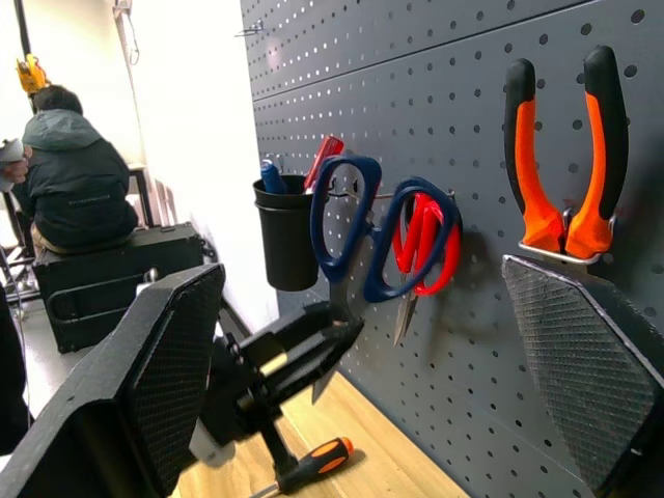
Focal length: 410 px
distance camera to pixel (x=336, y=95) (m): 0.44
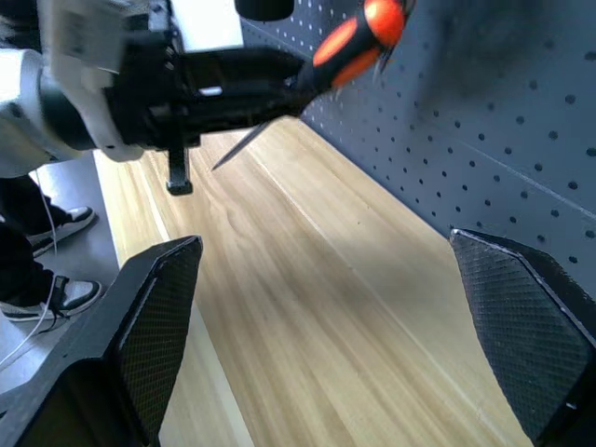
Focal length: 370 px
distance camera to pixel (x=349, y=142) (m): 0.47
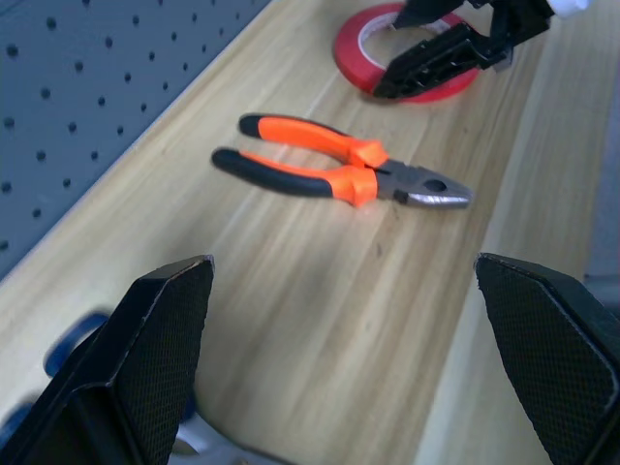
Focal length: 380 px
distance camera to pixel (x=581, y=255) (m): 0.21
